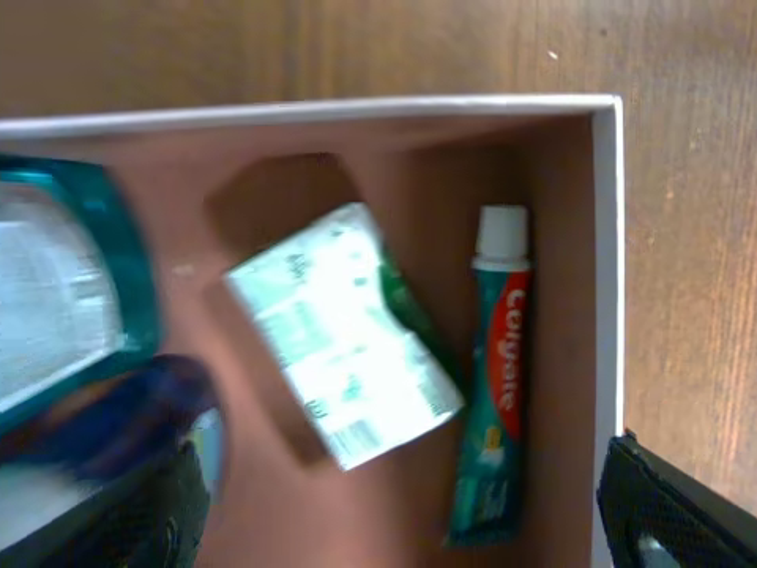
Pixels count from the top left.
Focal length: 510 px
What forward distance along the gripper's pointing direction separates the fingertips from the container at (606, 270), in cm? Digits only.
4.1

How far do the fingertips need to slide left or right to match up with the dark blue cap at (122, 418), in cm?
left by 9.1

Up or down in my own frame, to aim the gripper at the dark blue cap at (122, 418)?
down

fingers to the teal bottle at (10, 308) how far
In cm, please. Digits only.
10.8

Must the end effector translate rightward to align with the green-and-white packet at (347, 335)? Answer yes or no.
no

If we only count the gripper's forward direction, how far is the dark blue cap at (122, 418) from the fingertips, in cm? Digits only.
5.6

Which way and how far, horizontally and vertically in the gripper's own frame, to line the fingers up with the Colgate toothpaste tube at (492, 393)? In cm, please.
right by 3.3, down by 5.0

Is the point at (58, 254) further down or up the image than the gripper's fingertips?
up

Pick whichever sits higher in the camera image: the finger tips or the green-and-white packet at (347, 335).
the green-and-white packet at (347, 335)

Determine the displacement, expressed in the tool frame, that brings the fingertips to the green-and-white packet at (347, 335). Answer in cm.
left by 2.0, down by 2.0, forward by 7.9

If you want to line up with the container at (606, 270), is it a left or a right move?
right

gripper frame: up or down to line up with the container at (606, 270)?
up

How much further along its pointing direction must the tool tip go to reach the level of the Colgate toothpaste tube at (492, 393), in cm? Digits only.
8.5

